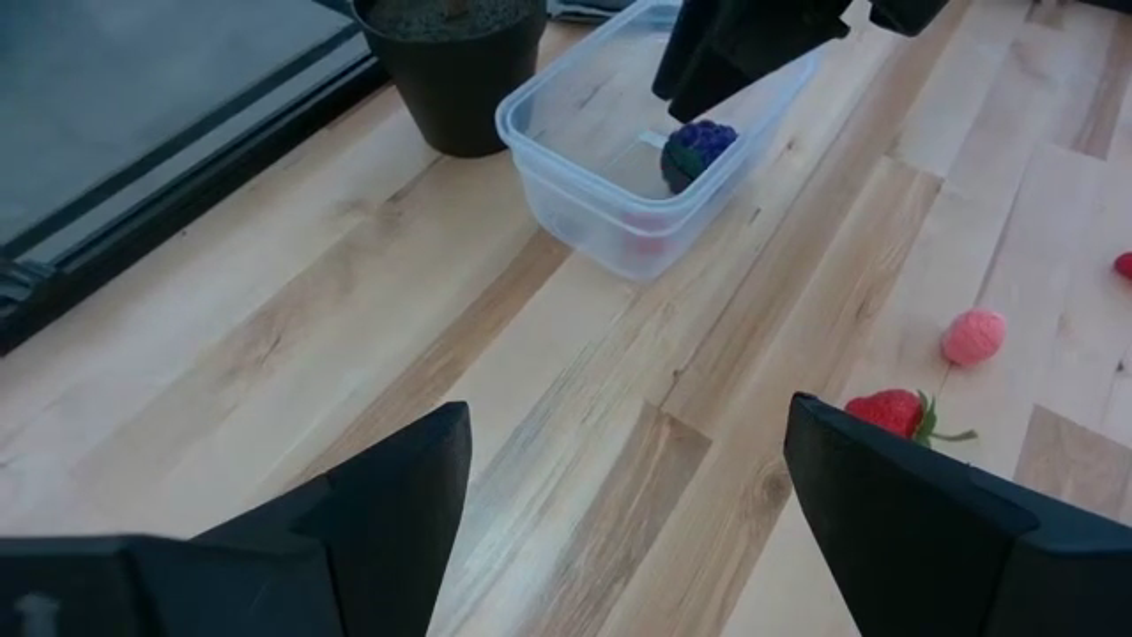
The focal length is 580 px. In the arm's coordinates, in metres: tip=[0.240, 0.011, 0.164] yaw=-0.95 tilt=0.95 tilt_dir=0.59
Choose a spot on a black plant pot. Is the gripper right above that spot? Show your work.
Black plant pot: pixel (453, 73)
Going straight down, the gripper lands at: (579, 591)
Error right in the image ≈ -0.075 m
Error up in the image ≈ 0.268 m
Image right, in the arm's axes = (cos(yaw), sin(yaw)) = (cos(-0.95), sin(-0.95)) = (0.582, -0.813)
Image up, in the arm's axes = (-sin(yaw), cos(yaw)) = (0.813, 0.582)
Move = error right * image right + error up * image up = -0.075 * (0.582, -0.813) + 0.268 * (0.813, 0.582) = (0.174, 0.217) m
New position = tip + move = (0.240, 0.011) + (0.174, 0.217) = (0.414, 0.228) m
Length of the move = sqrt(0.174^2 + 0.217^2) = 0.278 m
Lined up (within 0.02 m)? 0.278 >= 0.02, so no
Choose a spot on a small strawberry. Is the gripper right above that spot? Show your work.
Small strawberry: pixel (897, 409)
Going straight down, the gripper lands at: (579, 591)
Error right in the image ≈ 0.153 m
Error up in the image ≈ 0.075 m
Image right, in the arm's axes = (cos(yaw), sin(yaw)) = (cos(-0.95), sin(-0.95)) = (0.582, -0.813)
Image up, in the arm's axes = (-sin(yaw), cos(yaw)) = (0.813, 0.582)
Move = error right * image right + error up * image up = 0.153 * (0.582, -0.813) + 0.075 * (0.813, 0.582) = (0.150, -0.081) m
New position = tip + move = (0.240, 0.011) + (0.150, -0.081) = (0.390, -0.070) m
Length of the move = sqrt(0.150^2 + (-0.081)^2) = 0.170 m
Lined up (within 0.02 m)? 0.170 >= 0.02, so no
